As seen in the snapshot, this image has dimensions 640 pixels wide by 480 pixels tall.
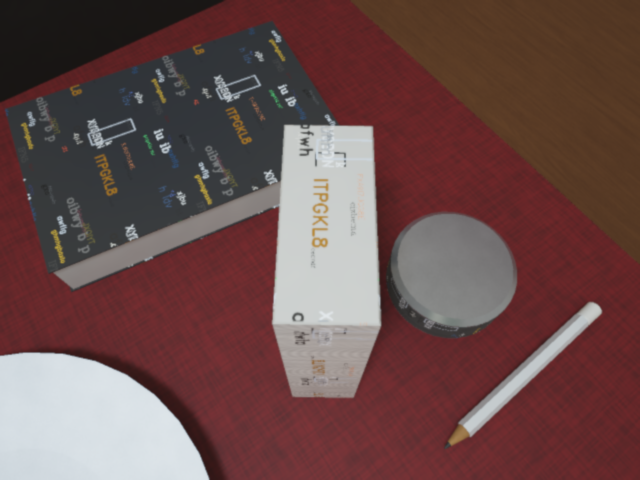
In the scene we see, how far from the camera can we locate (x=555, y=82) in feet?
4.292

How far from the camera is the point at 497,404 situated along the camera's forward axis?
31.5cm

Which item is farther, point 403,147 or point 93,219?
point 403,147

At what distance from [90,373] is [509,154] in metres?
0.356

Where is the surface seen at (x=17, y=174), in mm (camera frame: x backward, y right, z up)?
(-405, -247, 54)

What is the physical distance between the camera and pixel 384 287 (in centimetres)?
36.2

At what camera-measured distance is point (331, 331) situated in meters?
0.190

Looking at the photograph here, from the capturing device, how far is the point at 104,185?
1.178 ft

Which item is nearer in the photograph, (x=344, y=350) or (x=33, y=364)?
(x=344, y=350)

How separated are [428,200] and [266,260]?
13.7 cm

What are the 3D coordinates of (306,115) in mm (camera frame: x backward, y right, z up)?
(-389, -11, 98)

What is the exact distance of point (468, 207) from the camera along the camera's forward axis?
39.2 centimetres

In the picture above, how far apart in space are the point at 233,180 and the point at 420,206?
0.147 metres

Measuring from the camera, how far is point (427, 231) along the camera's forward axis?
0.343 m

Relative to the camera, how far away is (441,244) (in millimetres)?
338

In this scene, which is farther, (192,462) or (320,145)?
(192,462)

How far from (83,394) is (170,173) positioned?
16.0cm

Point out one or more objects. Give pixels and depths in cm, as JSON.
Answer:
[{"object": "book", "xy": [161, 152], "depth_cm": 37.2}, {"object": "box", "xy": [327, 259], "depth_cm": 19.4}]
